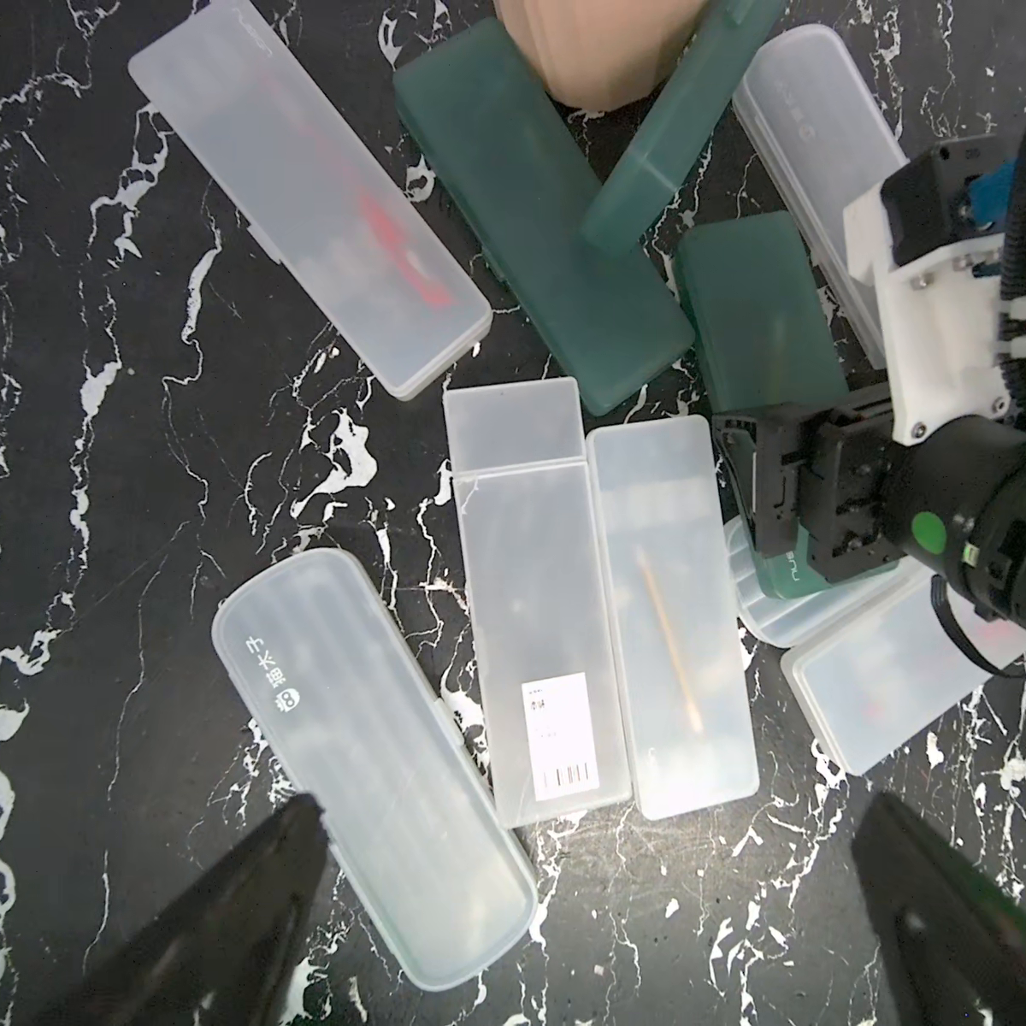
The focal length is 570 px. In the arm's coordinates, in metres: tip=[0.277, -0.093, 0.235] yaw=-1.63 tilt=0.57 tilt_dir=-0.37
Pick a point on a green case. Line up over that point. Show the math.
Green case: pixel (474, 109)
Going straight down, the gripper lands at: (520, 635)
Gap right in the image ≈ -0.026 m
Gap up in the image ≈ 0.254 m
Image right, in the arm's axes = (cos(yaw), sin(yaw)) = (cos(-1.63), sin(-1.63)) = (-0.059, -0.998)
Image up, in the arm's axes = (-sin(yaw), cos(yaw)) = (0.998, -0.059)
Move = gap right × image right + gap up × image up = -0.026 × (-0.059, -0.998) + 0.254 × (0.998, -0.059) = (0.255, 0.011) m
New position = tip + move = (0.277, -0.093) + (0.255, 0.011) = (0.532, -0.082) m
Length of the move = √(0.255² + 0.011²) = 0.255 m
Lined up before moving (within 0.02 m)? 0.255 ≥ 0.02, so no
